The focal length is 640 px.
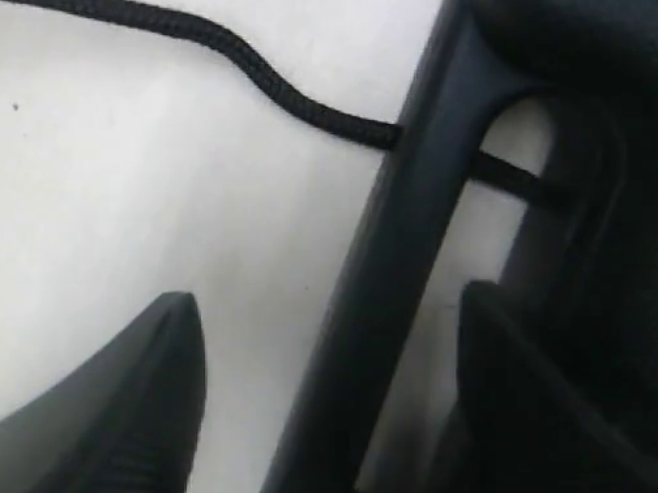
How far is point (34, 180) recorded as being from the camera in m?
0.161

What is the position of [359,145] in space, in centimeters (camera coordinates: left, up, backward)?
(-0.8, 2.5, -15.8)

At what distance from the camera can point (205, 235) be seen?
0.530 ft

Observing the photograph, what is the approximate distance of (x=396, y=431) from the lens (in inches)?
6.56

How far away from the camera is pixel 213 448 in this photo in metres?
0.167

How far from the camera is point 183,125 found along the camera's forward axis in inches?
6.25

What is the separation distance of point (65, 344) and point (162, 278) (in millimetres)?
30

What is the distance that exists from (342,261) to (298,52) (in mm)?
53

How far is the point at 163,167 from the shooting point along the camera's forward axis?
0.525 feet

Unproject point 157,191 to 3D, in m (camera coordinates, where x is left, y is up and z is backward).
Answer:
(0.043, 0.014, -0.161)

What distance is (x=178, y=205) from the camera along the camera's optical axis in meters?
0.161

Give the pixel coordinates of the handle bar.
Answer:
[414,223]

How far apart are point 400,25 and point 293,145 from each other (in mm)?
39

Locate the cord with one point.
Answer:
(174,18)

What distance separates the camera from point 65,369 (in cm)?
16.7

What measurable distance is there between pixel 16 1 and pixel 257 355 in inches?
4.09
